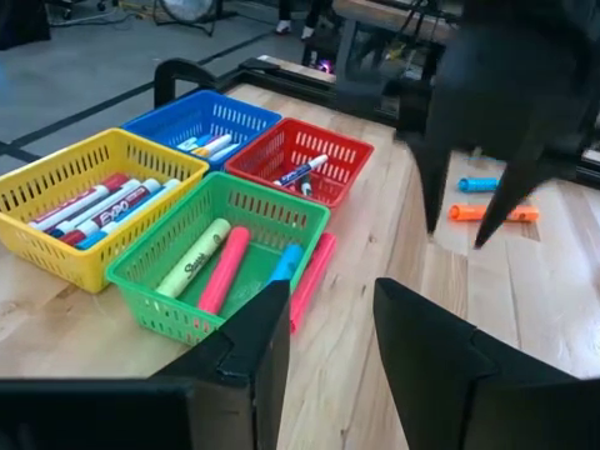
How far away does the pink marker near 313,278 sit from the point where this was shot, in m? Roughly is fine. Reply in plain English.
In this image, the depth of the pink marker near 313,278 is roughly 0.34 metres.

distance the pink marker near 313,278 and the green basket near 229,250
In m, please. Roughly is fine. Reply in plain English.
A straight line from the pink marker near 313,278 to the green basket near 229,250 would be 0.07 metres long.

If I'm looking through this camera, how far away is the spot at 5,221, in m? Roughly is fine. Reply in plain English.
The spot at 5,221 appears at a camera distance of 0.27 metres.

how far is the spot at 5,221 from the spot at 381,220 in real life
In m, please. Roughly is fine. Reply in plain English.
The real-world distance between the spot at 381,220 and the spot at 5,221 is approximately 0.34 metres.

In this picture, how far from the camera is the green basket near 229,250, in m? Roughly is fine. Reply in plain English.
Relative to the camera, the green basket near 229,250 sits at a depth of 0.34 metres.

